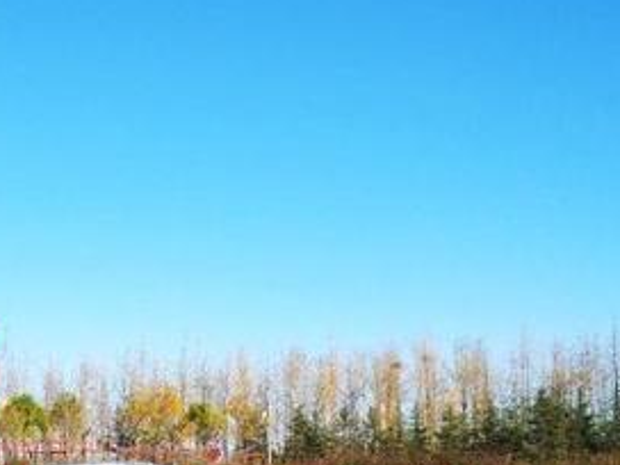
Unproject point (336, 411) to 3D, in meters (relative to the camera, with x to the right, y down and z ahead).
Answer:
(0.79, 5.59, 39.00)

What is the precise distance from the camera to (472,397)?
4094cm

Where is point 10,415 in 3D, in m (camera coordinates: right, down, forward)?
(-8.58, 5.28, 34.79)

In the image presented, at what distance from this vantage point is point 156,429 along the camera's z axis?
3700 centimetres

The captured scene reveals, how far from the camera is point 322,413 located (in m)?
37.3

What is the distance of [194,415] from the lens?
38.5 meters

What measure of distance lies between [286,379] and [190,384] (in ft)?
10.9

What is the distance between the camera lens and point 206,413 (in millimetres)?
39223

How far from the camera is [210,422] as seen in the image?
130 feet

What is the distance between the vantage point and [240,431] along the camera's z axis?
39631mm

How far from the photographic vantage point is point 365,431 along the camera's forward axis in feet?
113

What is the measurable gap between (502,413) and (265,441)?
26.1 ft

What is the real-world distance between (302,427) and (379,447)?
9.66 ft

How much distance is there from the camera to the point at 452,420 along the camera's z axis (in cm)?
3468

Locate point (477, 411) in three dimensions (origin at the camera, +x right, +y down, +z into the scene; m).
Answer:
(4.67, 5.07, 35.80)

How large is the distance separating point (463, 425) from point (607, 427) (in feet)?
12.2

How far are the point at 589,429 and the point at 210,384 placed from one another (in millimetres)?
14378

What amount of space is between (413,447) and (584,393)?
1080 centimetres
